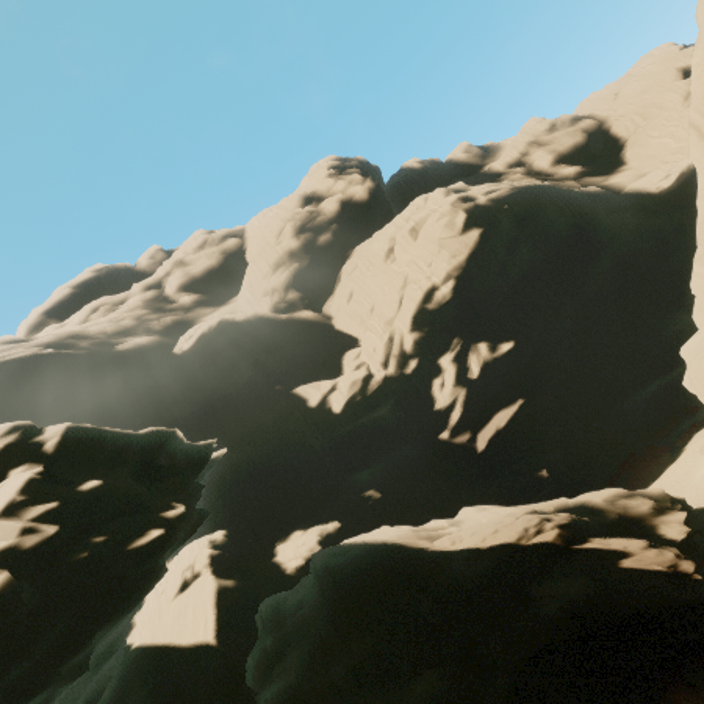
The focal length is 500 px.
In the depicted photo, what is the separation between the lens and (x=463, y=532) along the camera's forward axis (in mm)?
20640

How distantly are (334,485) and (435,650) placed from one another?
112 feet

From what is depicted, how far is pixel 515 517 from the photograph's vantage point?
780 inches

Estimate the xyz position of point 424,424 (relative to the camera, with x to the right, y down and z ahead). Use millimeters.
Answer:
(8127, 7995, 54089)

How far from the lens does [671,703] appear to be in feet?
44.7

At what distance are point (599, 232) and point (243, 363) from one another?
48.3 metres

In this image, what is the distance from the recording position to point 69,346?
70.7 metres

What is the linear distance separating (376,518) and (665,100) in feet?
262

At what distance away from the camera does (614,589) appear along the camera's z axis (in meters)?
14.7

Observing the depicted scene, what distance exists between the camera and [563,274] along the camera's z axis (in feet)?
186

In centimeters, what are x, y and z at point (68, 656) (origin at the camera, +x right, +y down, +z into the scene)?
(-568, 615, 1032)

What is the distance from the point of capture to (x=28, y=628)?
1009 centimetres

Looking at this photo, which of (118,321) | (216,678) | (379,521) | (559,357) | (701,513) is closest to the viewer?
(701,513)

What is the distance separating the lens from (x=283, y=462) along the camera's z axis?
176 ft

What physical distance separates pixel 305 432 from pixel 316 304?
22370 mm

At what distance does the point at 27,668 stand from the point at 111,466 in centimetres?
644

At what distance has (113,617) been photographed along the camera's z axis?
1123 centimetres

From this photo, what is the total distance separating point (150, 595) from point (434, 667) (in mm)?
34683

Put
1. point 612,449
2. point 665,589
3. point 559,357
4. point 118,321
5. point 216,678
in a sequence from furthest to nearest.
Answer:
1. point 118,321
2. point 559,357
3. point 612,449
4. point 216,678
5. point 665,589

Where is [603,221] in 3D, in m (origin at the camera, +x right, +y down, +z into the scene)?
(30.67, -15.84, 59.38)

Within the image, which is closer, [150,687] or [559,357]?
[150,687]

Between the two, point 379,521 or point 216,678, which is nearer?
point 216,678

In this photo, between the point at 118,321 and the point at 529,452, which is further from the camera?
the point at 118,321
